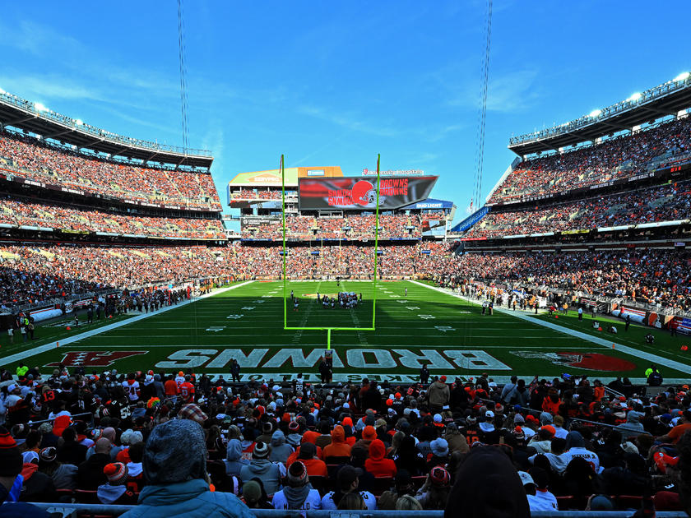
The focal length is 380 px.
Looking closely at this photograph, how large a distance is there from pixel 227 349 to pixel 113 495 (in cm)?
1433

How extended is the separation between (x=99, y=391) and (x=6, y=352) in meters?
12.3

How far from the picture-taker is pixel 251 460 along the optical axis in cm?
455

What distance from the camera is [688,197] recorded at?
118ft

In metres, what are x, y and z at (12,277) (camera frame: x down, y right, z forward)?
(1.47, -26.45, 29.58)

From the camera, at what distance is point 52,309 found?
82.1ft

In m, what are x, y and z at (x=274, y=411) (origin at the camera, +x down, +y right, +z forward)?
(3.21, -1.51, 8.01)

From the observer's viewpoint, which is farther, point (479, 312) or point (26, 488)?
point (479, 312)

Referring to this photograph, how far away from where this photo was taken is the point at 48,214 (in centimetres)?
4386

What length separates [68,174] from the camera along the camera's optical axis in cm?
5039

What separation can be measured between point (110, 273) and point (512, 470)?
152 ft

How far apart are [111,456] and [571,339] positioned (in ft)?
70.0

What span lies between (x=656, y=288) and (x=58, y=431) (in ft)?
117

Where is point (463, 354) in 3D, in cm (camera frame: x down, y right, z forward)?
(424, 520, 1708)

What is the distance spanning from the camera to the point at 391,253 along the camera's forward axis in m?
67.3

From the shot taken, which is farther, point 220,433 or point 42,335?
point 42,335

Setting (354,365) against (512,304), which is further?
(512,304)

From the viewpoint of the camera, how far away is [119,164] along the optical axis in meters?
62.8

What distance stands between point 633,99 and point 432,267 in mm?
31976

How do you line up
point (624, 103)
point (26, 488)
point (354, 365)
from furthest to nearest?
point (624, 103) > point (354, 365) > point (26, 488)

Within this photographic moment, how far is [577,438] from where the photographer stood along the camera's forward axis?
5.31 m

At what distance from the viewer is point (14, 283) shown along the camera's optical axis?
28606 mm

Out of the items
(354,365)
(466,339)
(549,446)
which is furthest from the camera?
(466,339)
